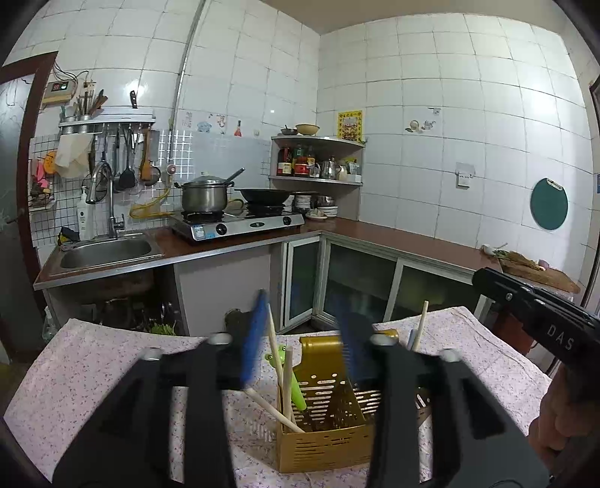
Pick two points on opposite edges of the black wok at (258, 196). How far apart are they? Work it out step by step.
Real span ≈ 26.7 cm
Endpoints: (242, 196), (287, 197)
Apparent span = √((287 - 242)² + (197 - 196)²) = 45 px
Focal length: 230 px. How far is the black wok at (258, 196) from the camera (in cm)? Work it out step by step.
Distance from the camera = focal length · real span / apparent span = 230 · 26.7 / 45 = 136.5 cm
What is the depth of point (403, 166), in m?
1.55
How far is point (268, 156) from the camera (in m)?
1.73
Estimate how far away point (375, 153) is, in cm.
168.3
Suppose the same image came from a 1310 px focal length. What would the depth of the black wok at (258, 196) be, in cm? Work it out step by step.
Distance from the camera = focal length · real span / apparent span = 1310 · 26.7 / 45 = 777.3 cm
